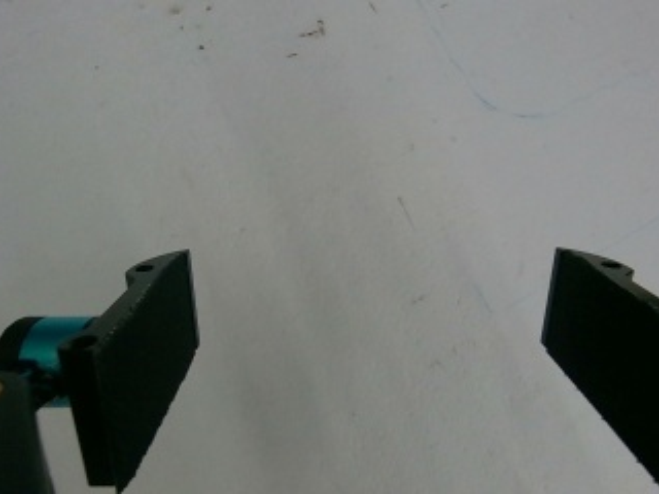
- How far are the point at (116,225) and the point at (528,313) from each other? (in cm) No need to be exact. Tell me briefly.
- Looks like 18 cm.
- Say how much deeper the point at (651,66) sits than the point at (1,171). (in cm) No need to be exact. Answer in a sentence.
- I'd say 8 cm.
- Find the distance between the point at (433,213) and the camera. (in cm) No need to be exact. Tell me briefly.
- Maybe 20 cm.
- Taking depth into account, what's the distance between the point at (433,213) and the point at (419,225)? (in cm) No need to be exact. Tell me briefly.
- 1 cm or so.
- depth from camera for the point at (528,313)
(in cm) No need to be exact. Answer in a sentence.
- I'd say 20 cm.
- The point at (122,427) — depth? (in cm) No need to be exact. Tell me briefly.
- Roughly 7 cm.
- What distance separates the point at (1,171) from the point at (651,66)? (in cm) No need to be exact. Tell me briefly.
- About 33 cm apart.
